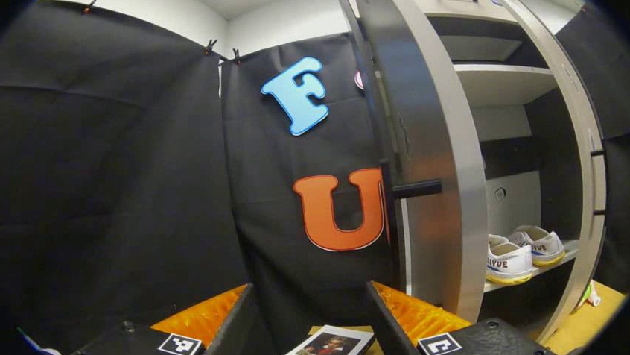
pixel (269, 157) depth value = 36 in
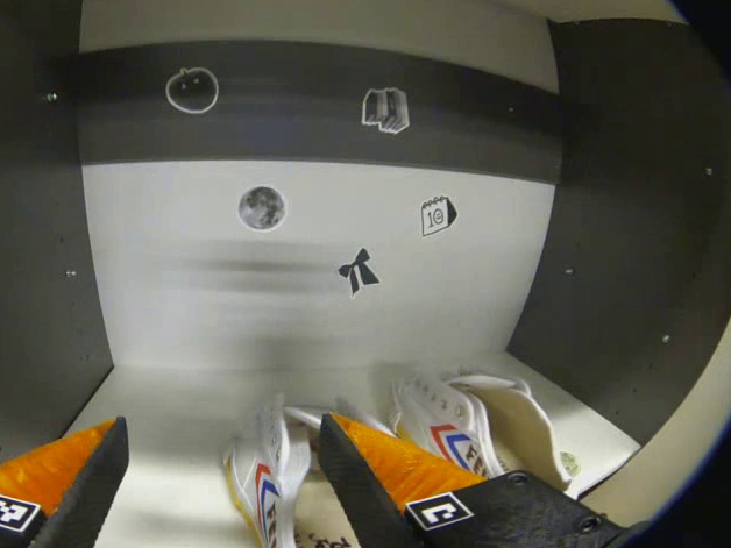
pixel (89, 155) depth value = 9 in
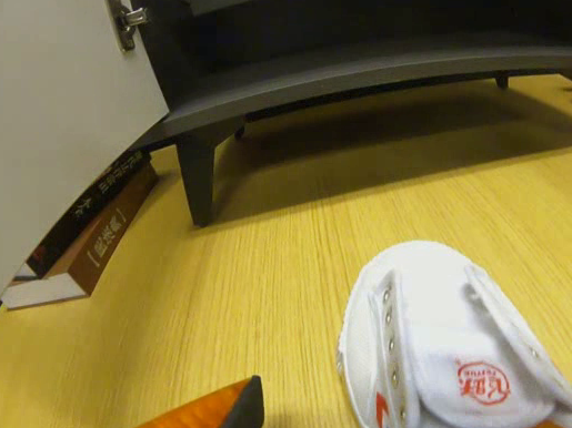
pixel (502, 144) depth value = 12 in
